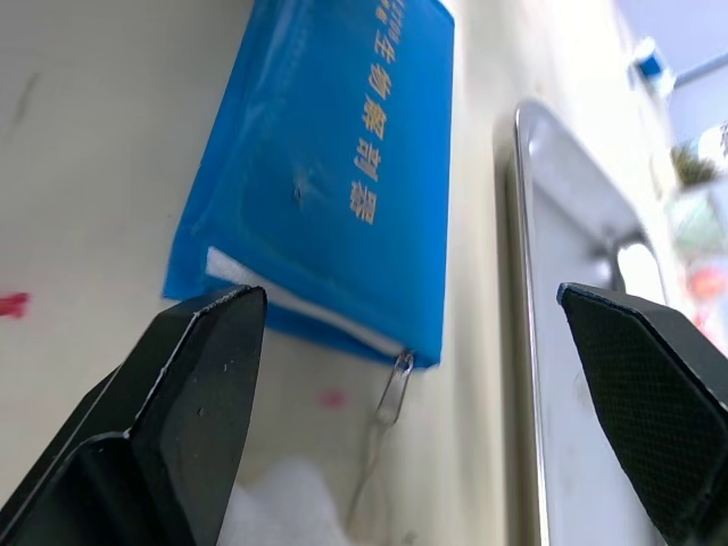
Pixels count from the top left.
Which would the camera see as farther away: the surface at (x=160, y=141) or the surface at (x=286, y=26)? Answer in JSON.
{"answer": "surface at (x=286, y=26)"}

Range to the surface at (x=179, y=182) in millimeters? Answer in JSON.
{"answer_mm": 115}

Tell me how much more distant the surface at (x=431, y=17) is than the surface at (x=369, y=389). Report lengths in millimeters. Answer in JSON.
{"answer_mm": 67}

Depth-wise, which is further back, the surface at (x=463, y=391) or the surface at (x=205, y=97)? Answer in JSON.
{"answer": "surface at (x=463, y=391)"}

